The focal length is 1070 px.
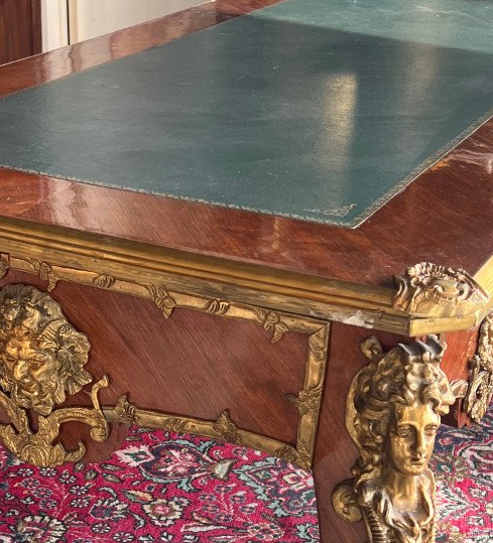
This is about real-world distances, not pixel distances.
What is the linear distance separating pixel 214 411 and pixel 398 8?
148 cm

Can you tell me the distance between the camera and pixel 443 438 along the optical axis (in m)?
2.50

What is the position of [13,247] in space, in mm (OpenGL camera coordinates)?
(-245, 26, -1118)

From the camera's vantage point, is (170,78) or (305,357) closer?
(305,357)

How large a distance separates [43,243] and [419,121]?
65 centimetres

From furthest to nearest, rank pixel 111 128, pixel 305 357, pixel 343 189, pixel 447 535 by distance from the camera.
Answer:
pixel 447 535 > pixel 111 128 > pixel 343 189 > pixel 305 357

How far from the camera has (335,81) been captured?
1.74 m

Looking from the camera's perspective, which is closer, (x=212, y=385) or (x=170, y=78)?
(x=212, y=385)

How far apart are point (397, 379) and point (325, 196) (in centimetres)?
30

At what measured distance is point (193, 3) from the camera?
606 centimetres

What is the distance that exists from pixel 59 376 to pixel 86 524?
39.3 inches

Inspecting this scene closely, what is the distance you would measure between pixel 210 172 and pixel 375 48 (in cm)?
80

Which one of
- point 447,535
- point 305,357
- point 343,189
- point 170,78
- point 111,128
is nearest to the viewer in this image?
point 305,357

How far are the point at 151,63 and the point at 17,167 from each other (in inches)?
25.1

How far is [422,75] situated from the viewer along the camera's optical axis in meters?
1.80

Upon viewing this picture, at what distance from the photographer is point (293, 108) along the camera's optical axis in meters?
1.57

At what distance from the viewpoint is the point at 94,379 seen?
1178 millimetres

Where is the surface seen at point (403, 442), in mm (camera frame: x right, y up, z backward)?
(145, -159, -995)

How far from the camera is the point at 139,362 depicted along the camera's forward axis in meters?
1.14

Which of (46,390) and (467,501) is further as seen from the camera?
(467,501)

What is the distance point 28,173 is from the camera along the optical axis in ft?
4.12

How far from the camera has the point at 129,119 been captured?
1508mm

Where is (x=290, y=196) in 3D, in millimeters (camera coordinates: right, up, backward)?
(48, 81, -1205)
